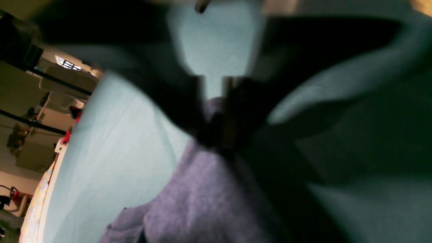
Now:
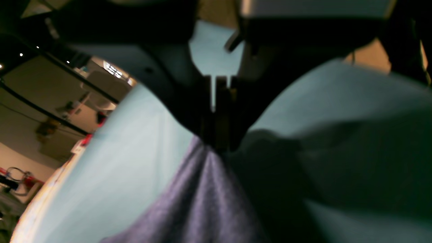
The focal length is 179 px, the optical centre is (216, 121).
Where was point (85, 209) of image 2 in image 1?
[94, 188]
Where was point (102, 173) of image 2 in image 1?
[99, 156]
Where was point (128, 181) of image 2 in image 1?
[132, 150]
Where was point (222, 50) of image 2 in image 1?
[192, 12]
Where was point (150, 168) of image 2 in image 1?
[150, 133]
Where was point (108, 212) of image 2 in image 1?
[122, 178]
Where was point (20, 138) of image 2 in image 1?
out of view
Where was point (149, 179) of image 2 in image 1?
[153, 140]
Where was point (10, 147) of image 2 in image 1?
out of view
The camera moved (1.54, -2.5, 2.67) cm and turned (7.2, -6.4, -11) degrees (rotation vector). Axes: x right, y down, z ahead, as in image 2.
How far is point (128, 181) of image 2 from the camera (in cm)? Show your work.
In image 1: (132, 150)
Lens distortion: small
Corrected for the turn = (132, 150) rotated by (-7.2, 6.4, 11) degrees = (148, 157)
Disparity in y = 157 − 181 = -24 px
Pixels from centre = 157 − 121 = 36 px
Depth = (focal length × move down − pixels from centre × move ahead) ÷ disparity = (179 × (-2.5) − 36 × 2.67) ÷ (-24) = (-447.5 − 96.12) ÷ (-24) = -543.62 ÷ (-24) = 22.7 cm
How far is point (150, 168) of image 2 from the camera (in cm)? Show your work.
In image 1: (150, 133)
Lens distortion: small
Corrected for the turn = (150, 133) rotated by (-7.2, 6.4, 11) degrees = (168, 144)
Disparity in y = 144 − 168 = -24 px
Pixels from centre = 144 − 121 = 23 px
Depth = (focal length × move down − pixels from centre × move ahead) ÷ disparity = (179 × (-2.5) − 23 × 2.67) ÷ (-24) = (-447.5 − 61.41) ÷ (-24) = -508.91 ÷ (-24) = 21.2 cm
